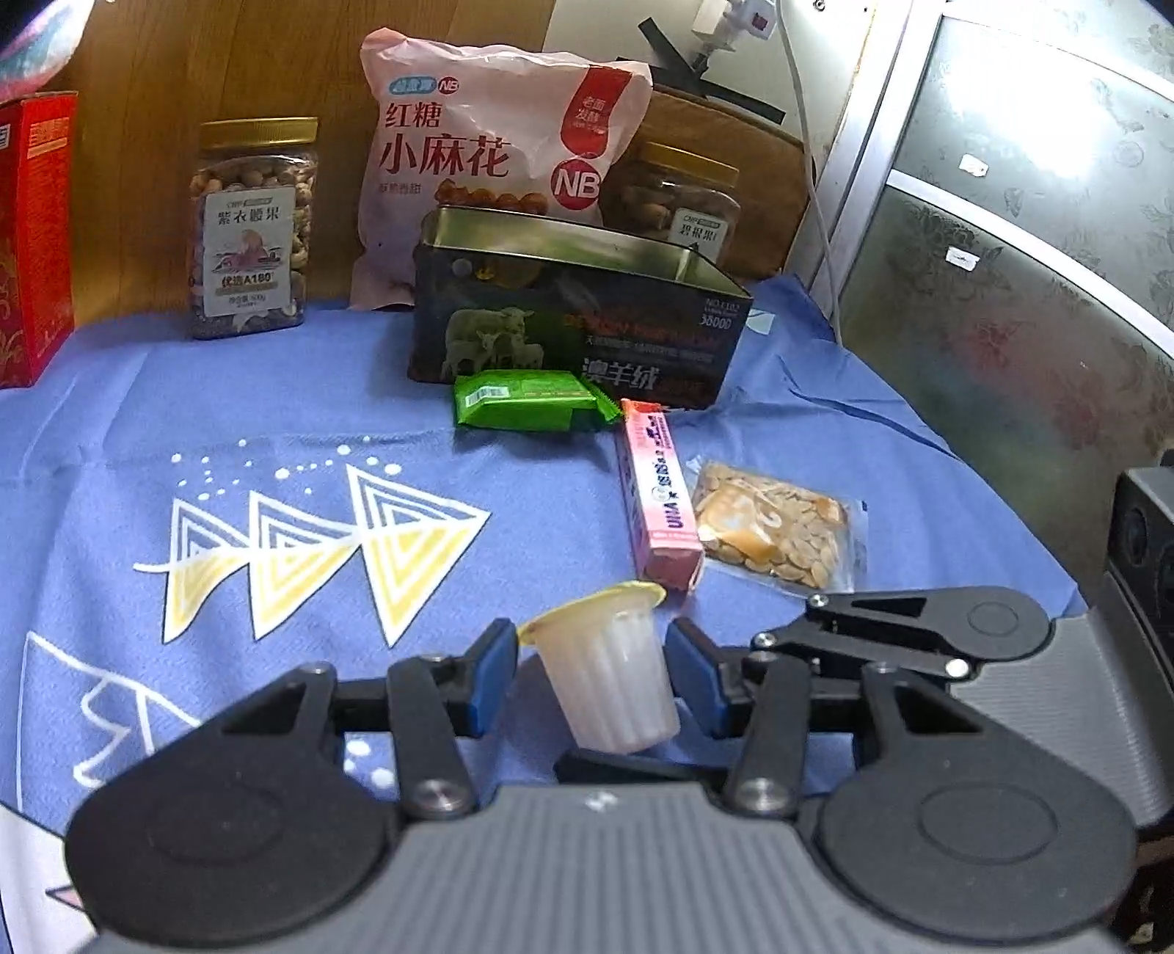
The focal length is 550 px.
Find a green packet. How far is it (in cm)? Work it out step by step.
Location: (527, 400)
Opposite edges: (453, 399), (616, 403)
Size in the image = sqrt((616 - 453)^2 + (403 - 399)^2) = 163 px
Physical size ≈ 8.3 cm
Distance from the camera = focal length * physical size / size in the image = 550 * 8.3 / 163 = 28.0 cm
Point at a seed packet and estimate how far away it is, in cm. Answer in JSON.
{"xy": [778, 528], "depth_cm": 25.6}
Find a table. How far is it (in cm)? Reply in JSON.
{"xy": [221, 411], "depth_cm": 23.0}
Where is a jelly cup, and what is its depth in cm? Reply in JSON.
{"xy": [604, 682], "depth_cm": 13.9}
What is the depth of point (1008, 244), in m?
0.42
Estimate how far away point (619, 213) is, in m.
0.45
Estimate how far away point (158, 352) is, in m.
0.26
